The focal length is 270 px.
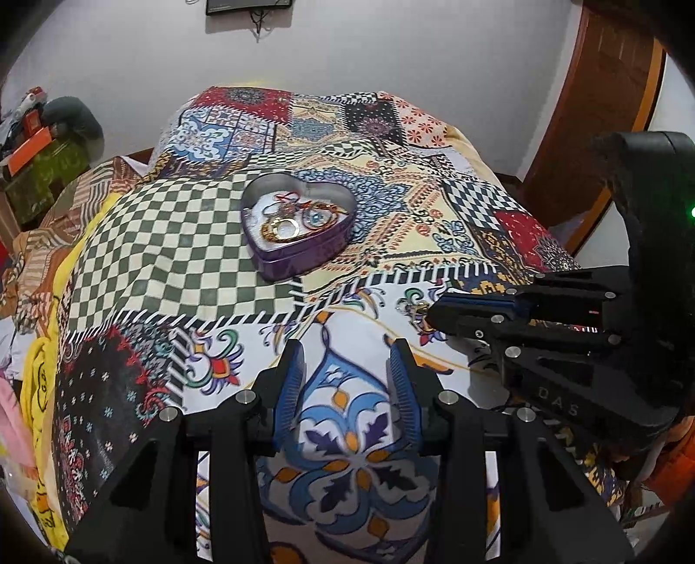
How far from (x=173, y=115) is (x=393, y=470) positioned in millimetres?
699

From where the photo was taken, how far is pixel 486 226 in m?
0.278

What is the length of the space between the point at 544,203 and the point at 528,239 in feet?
5.919

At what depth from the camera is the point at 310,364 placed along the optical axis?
0.135 metres

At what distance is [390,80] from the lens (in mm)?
1130

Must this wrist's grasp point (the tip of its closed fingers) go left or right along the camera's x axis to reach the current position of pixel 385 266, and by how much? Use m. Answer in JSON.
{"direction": "right", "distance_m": 0.026}

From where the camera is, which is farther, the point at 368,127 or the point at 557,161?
the point at 557,161

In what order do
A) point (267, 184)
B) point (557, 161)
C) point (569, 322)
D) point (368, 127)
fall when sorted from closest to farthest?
point (569, 322) < point (267, 184) < point (368, 127) < point (557, 161)

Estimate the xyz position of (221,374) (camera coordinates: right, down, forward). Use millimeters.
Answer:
(-74, 55, 137)

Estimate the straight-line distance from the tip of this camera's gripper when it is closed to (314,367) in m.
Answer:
0.020

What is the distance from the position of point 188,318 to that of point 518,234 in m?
0.375

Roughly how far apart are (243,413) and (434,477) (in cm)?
8.0

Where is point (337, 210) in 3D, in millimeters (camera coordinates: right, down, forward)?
(-9, -56, 211)

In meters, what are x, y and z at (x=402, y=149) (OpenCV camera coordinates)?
(0.102, -0.245, 0.452)

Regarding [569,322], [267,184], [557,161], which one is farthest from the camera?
[557,161]

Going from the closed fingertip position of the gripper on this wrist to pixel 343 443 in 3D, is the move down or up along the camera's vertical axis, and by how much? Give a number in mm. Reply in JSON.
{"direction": "down", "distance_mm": 35}

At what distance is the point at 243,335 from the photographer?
0.519 ft

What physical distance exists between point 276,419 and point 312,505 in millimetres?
46

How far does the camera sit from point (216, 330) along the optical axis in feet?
0.528

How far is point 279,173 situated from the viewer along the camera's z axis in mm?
228

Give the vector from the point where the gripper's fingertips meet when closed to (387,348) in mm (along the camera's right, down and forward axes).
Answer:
(21, 2, 9)

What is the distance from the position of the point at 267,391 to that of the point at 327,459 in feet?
0.140

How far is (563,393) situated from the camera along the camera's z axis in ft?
0.203

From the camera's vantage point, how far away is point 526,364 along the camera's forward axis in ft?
0.267

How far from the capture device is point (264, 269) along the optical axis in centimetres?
19.1

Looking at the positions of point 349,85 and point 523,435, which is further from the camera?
point 349,85

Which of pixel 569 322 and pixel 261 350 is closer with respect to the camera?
pixel 569 322
